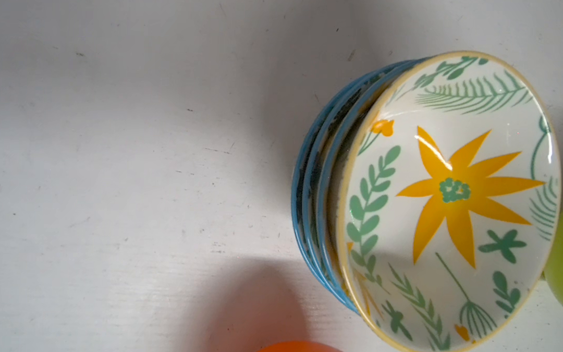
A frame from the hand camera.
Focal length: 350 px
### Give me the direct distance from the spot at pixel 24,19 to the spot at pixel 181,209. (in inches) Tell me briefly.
It's about 4.8 inches.

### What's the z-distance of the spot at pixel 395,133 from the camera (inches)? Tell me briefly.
It's 7.7 inches away.

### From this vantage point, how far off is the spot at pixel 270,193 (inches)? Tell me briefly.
Approximately 8.8 inches.

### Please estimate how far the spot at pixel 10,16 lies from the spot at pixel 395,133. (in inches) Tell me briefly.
roughly 8.0 inches

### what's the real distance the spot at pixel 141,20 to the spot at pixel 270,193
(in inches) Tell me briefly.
About 4.7 inches, straight-line.

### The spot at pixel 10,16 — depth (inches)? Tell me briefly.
Its depth is about 6.2 inches.

